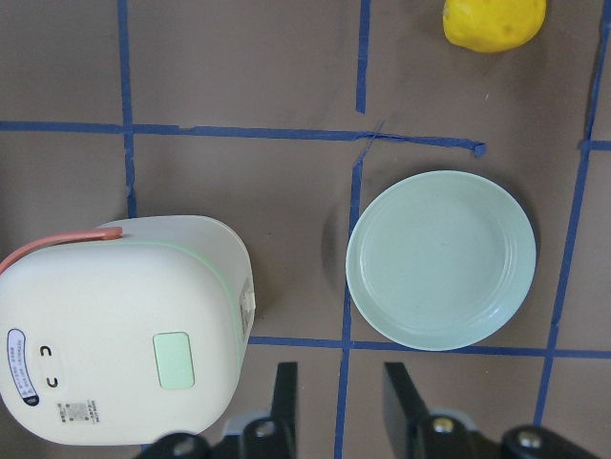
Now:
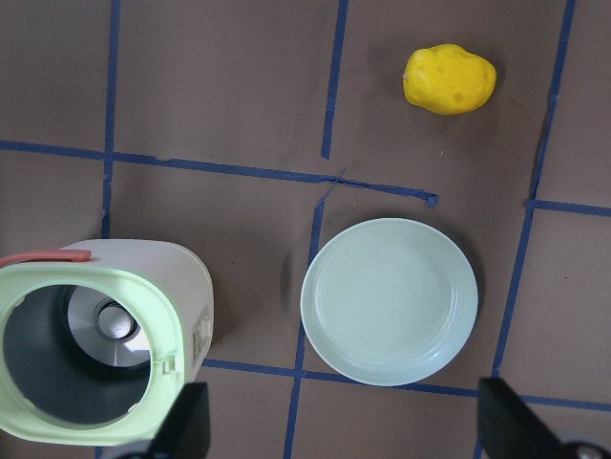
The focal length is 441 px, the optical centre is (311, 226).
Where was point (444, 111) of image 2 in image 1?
[490, 48]
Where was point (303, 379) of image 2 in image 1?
[351, 349]
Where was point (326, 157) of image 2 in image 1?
[362, 111]
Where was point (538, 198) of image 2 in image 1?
[594, 138]
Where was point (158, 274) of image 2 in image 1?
[200, 246]
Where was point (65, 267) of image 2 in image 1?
[100, 243]
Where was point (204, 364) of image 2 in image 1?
[250, 342]
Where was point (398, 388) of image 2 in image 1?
[453, 352]
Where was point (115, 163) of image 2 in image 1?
[135, 136]
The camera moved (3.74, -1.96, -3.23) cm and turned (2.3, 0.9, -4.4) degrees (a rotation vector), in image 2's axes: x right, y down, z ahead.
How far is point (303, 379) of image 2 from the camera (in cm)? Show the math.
Same point in image 1: (351, 349)
Lens distortion: small
Without the rotation = (351, 349) rotated by (-2.3, -0.9, 4.4) degrees = (334, 371)
Disparity in x = 334 - 303 = 31 px
Pixels from centre = 334 - 311 = 23 px
Depth = (focal length · move right - pixels from centre · move ahead) / disparity = (441 · 3.74 - 23 · (-3.23)) / 31 = (1649.34 - (-74.29)) / 31 = 1723.63 / 31 = 55.6 cm
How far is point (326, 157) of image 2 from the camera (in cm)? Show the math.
Same point in image 1: (362, 111)
Lens distortion: small
Without the rotation = (362, 111) rotated by (-2.3, -0.9, 4.4) degrees = (362, 134)
Disparity in x = 362 - 326 = 36 px
Pixels from centre = 362 - 311 = 51 px
Depth = (focal length · move right - pixels from centre · move ahead) / disparity = (441 · 3.74 - 51 · (-3.23)) / 36 = (1649.34 - (-164.73)) / 36 = 1814.07 / 36 = 50.4 cm
